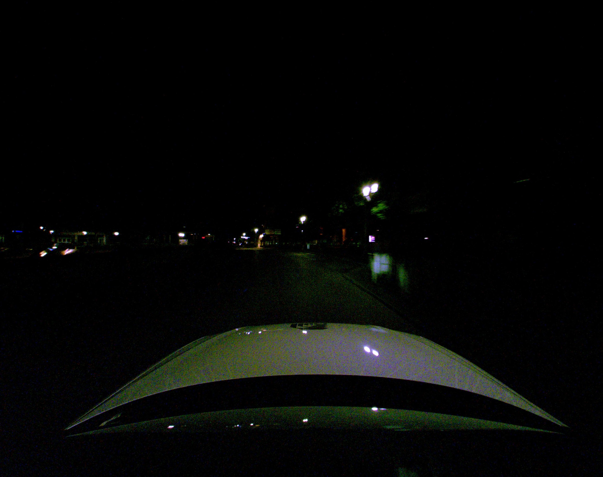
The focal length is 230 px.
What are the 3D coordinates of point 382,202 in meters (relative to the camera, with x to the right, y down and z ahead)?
(6.27, -2.83, 18.46)

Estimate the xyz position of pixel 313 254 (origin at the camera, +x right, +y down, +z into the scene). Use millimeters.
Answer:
(728, 1755, 22637)

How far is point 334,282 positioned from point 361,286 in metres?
1.27

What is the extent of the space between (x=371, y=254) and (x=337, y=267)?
3000 millimetres

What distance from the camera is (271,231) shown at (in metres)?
52.7

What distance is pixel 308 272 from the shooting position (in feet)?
34.4

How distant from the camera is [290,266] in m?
13.1

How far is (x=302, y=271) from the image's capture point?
10966 mm

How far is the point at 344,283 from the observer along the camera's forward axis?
7.73 metres

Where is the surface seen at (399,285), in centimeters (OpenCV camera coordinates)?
(278, 141, 670)

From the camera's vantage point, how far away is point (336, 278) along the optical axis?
28.7 feet

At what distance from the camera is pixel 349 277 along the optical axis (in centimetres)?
851

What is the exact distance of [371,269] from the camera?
30.0 ft

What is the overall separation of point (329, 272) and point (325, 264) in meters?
3.10

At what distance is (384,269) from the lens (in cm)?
925
